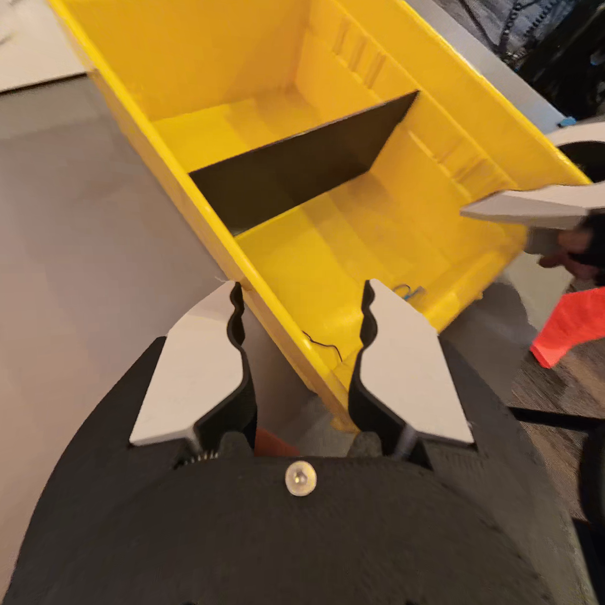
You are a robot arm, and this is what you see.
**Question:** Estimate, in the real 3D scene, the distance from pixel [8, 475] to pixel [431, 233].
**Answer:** 33.7 cm

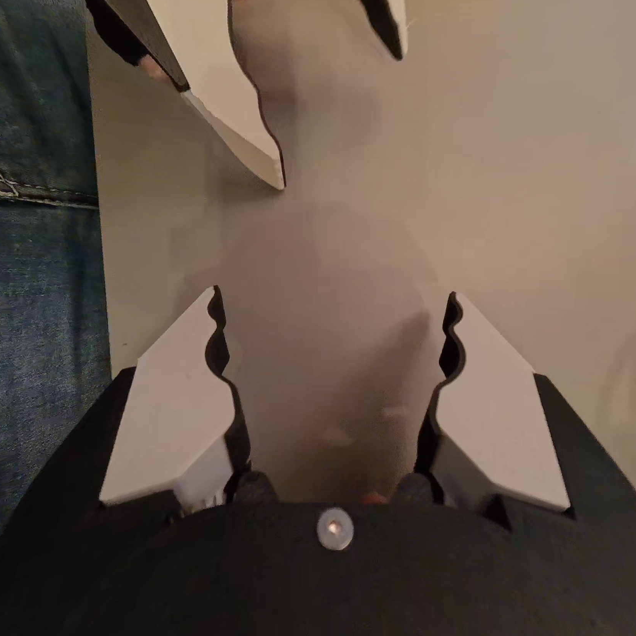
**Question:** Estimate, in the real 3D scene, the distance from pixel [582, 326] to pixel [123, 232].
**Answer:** 24.3 cm

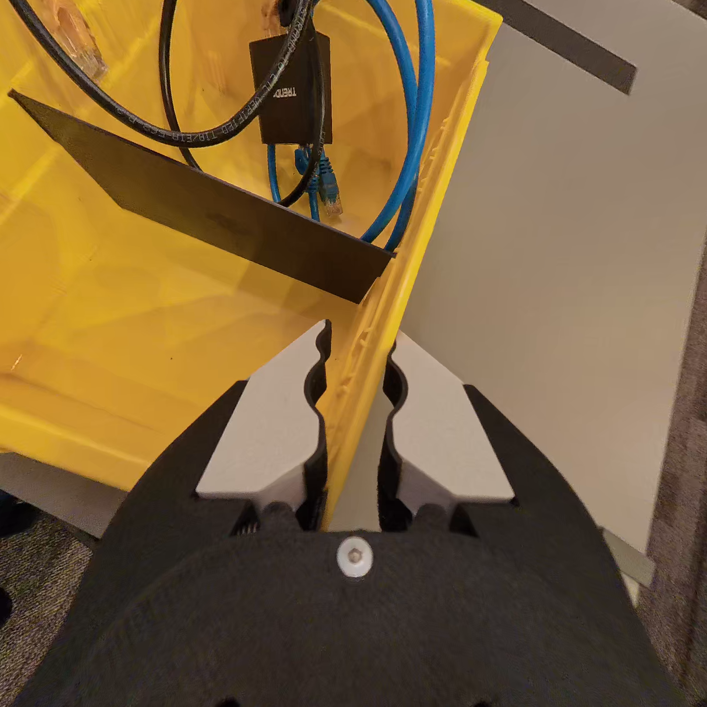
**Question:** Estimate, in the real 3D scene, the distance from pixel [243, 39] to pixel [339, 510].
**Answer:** 31.9 cm

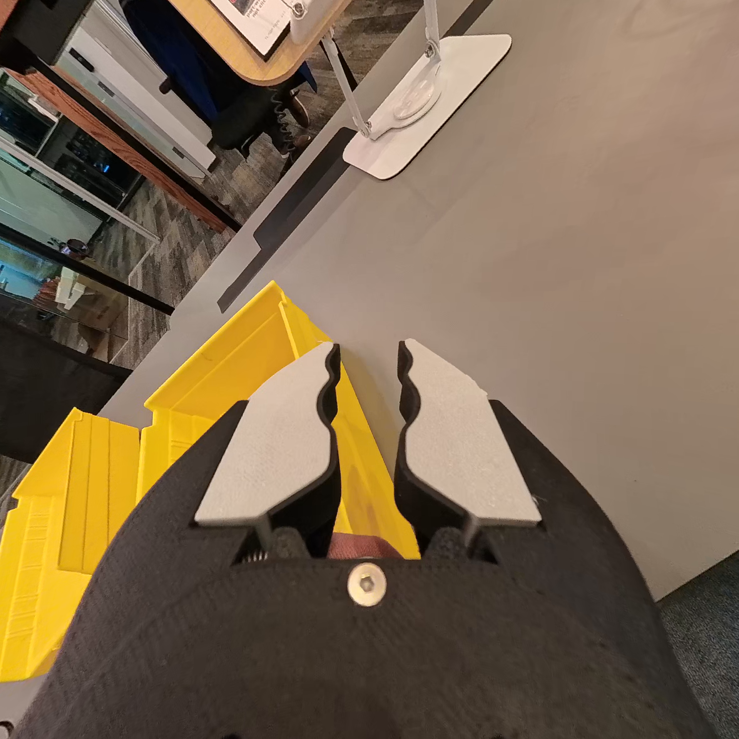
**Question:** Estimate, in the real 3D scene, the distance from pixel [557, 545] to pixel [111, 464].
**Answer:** 62.6 cm

